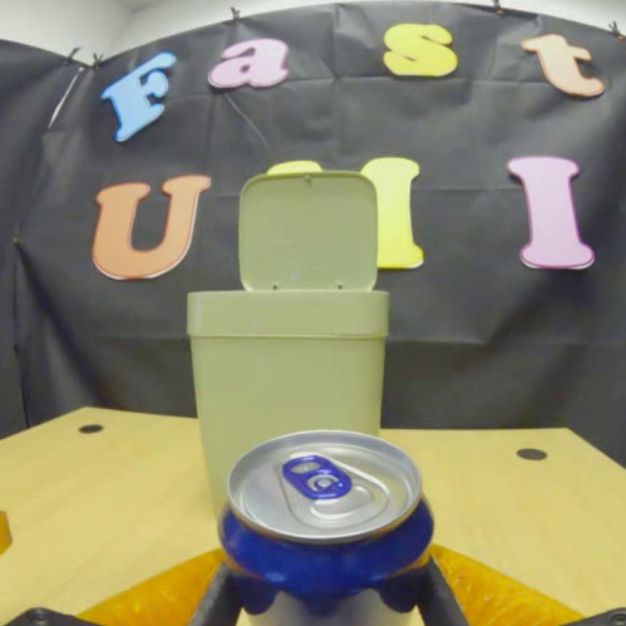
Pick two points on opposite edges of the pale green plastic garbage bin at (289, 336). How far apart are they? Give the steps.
Real size: about 18.7 cm
Opposite edges: (193, 349), (387, 327)
Size in pixels = sqrt((387 - 193)^2 + (349 - 327)^2) = 195 px
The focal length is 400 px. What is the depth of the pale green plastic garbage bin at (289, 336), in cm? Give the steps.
Depth = focal length * real size / size in pixels = 400 * 18.7 / 195 = 38.4 cm
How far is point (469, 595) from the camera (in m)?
0.095
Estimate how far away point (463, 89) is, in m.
0.700
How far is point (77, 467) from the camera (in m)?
0.541
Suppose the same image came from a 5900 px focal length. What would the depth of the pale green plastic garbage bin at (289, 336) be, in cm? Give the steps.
Depth = focal length * real size / size in pixels = 5900 * 18.7 / 195 = 565.8 cm
